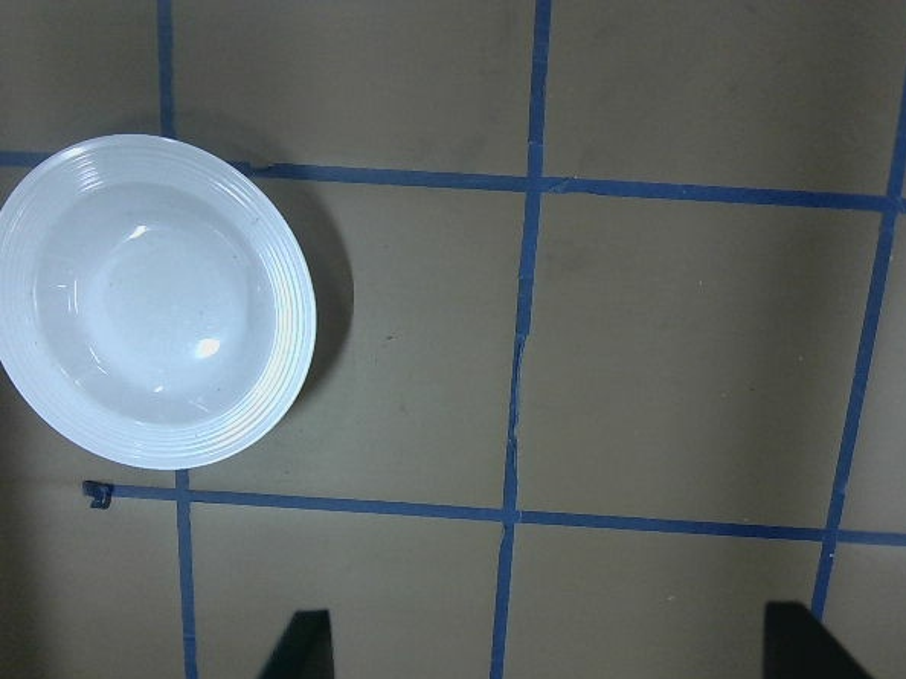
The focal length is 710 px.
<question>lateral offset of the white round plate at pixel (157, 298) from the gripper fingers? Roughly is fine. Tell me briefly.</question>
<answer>Best guess: 10 in to the left.</answer>
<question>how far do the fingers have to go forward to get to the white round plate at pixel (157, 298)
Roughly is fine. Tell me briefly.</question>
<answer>14 in or so.</answer>
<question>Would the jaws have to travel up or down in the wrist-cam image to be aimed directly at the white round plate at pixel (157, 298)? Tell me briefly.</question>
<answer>Direction: up.</answer>
